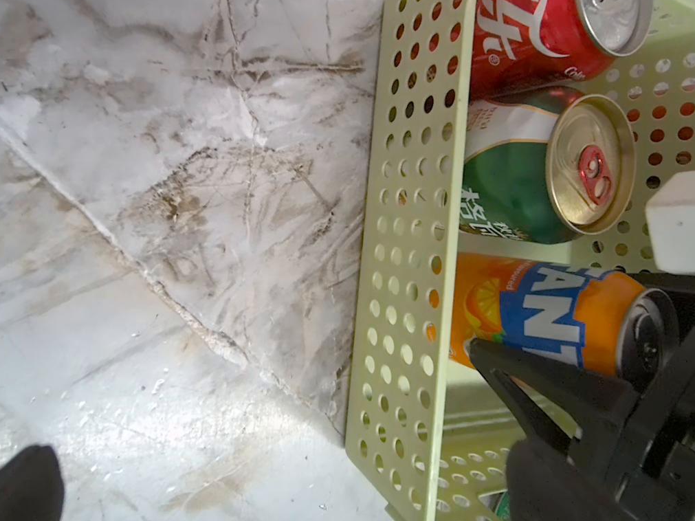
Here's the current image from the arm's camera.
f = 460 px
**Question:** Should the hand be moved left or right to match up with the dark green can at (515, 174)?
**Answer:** right

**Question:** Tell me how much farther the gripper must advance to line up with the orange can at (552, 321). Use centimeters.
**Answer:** 10.8 cm

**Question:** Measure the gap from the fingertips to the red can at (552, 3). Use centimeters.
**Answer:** 19.1 cm

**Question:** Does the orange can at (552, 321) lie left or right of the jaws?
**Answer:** right

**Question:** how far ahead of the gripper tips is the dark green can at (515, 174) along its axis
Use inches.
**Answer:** 4.4 in

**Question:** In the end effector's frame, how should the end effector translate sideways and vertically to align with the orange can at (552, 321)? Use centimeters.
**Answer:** right: 12.6 cm; down: 5.5 cm

